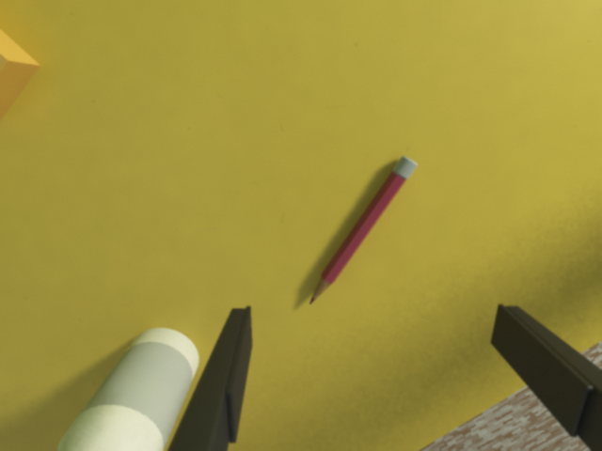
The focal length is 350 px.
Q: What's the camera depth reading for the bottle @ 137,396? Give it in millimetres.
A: Roughly 184 mm.
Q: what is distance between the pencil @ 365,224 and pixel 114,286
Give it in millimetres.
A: Roughly 166 mm.
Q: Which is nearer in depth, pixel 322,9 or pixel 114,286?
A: Pixel 322,9.
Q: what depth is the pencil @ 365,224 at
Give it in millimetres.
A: Roughly 202 mm.
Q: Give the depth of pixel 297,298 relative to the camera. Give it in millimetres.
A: Roughly 229 mm.
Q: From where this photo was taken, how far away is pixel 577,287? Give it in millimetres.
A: Roughly 224 mm.
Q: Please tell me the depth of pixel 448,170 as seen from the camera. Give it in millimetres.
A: Roughly 201 mm.
